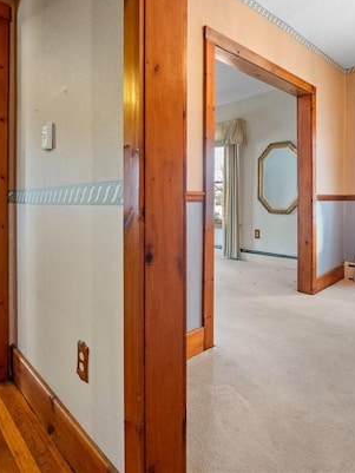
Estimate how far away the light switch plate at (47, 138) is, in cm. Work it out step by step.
Endpoints: (47, 123), (47, 151)
Actual size ≈ 11.2 cm
Apparent size = 151 - 123 = 28 px
Focal length ≈ 330 px
Distance = focal length × actual size / apparent size = 330 × 11.2 / 28 = 132.0 cm
